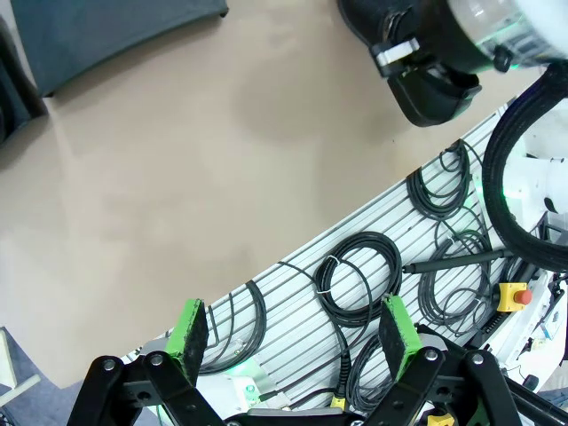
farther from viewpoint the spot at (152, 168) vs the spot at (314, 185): spot at (314, 185)
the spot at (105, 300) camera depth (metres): 0.342
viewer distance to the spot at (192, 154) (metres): 0.347
